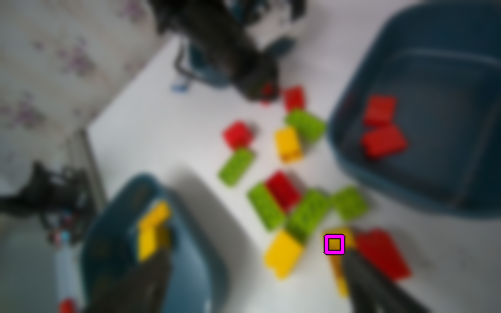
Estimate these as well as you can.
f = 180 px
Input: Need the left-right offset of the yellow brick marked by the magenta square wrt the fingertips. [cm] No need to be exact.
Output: Right: 9 centimeters
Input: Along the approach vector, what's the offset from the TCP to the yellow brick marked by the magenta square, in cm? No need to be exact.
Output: 7 centimeters
